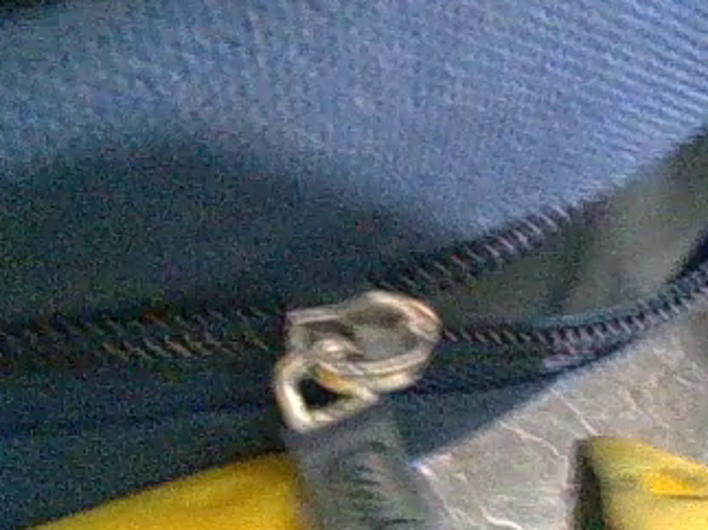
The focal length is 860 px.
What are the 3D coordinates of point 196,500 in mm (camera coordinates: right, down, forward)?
(-14, 21, 82)

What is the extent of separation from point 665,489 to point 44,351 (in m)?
0.06

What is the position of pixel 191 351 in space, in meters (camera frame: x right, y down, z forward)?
(-0.015, 0.008, 0.084)

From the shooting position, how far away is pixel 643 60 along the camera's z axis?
7.2 centimetres

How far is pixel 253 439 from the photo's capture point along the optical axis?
9.1 cm

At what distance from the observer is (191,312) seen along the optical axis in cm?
8.3

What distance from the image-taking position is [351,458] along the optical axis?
85 mm

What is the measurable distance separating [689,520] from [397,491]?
2.7cm

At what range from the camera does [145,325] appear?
0.08m

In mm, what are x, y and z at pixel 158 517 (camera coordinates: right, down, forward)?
(-17, 22, 79)

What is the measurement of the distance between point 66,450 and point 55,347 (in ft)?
0.04

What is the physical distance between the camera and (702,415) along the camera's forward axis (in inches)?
7.88

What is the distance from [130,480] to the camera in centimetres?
9.1

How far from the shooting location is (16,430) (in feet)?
0.28

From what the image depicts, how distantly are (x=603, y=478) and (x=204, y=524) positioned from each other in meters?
0.04

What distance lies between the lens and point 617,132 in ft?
0.25
